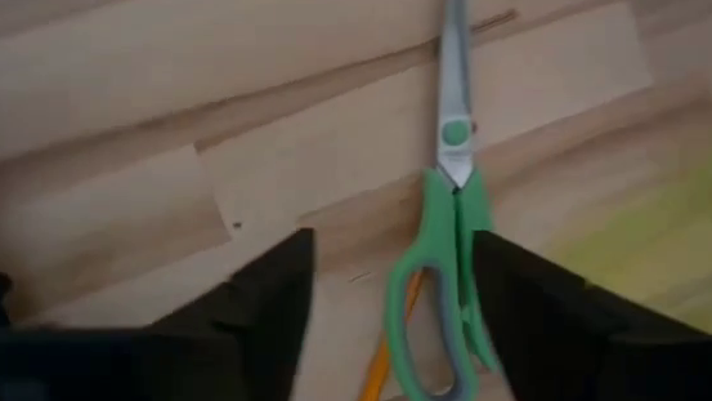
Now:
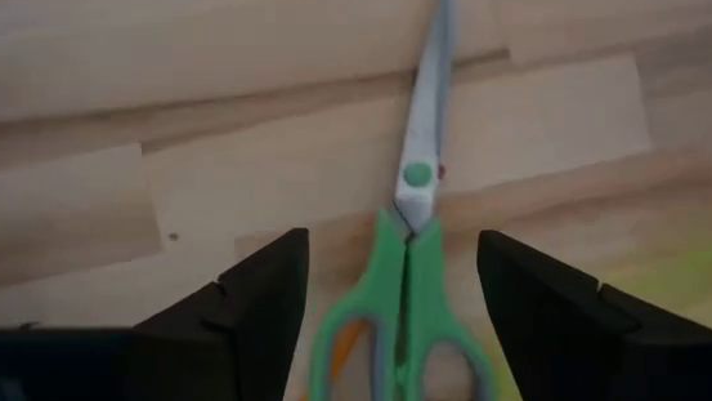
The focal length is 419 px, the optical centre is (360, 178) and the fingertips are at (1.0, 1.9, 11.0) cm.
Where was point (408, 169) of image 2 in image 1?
[446, 131]
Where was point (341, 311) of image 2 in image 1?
[407, 263]
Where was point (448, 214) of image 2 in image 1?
[487, 163]
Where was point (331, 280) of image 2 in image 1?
[387, 240]
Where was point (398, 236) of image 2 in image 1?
[446, 189]
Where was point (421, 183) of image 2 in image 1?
[459, 141]
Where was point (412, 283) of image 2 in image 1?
[464, 229]
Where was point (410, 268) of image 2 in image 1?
[461, 216]
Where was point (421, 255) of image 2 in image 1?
[469, 203]
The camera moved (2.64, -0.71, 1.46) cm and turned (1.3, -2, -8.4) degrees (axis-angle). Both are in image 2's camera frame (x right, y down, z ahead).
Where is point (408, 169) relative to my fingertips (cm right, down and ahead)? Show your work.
Same point in image 1: (446, 131)
Lens distortion: small
Corrected for the turn = (446, 131) rotated by (-1.3, 2, 8.4) degrees = (466, 154)
Parallax in x = 466 − 408 = 58 px
Pixels from centre = 466 − 360 = 106 px
Depth = (focal length × move right − pixels from centre × move ahead) / parallax = (419 × 2.64 − 106 × 1.46) / 58 = (1106.16 − 154.76) / 58 = 951.4 / 58 = 16.4 cm
Right of the camera = (x − centre x) × depth / focal length = (408 − 360) × 16.4 / 419 = 1.9 cm
Down from the camera = (y − centre y) × depth / focal length = (169 − 178) × 16.4 / 419 = -0.4 cm
From the fingertips = (right, down, depth) − fingertips = (1.9, -0.4, 16.4) − (1.0, 1.9, 11.0) = (0.9, -2.3, 5.4) cm
Between the fingers? no
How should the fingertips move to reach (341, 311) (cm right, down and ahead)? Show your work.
Same point in image 1: (407, 263)
Lens distortion: small
Corrected for the turn = (407, 263) rotated by (-1.3, 2, 8.4) degrees = (408, 280)
Parallax in x = 408 − 341 = 67 px
Pixels from centre = 408 − 360 = 48 px
Depth = (focal length × move right − pixels from centre × move ahead) / parallax = (419 × 2.64 − 48 × 1.46) / 67 = (1106.16 − 70.08) / 67 = 1036.08 / 67 = 15.5 cm
Right of the camera = (x − centre x) × depth / focal length = (341 − 360) × 15.5 / 419 = -0.7 cm
Down from the camera = (y − centre y) × depth / focal length = (311 − 178) × 15.5 / 419 = 4.9 cm
From the fingertips = (right, down, depth) − fingertips = (-0.7, 4.9, 15.5) − (1.0, 1.9, 11.0) = (-1.7, 3.0, 4.5) cm
Between the fingers? no
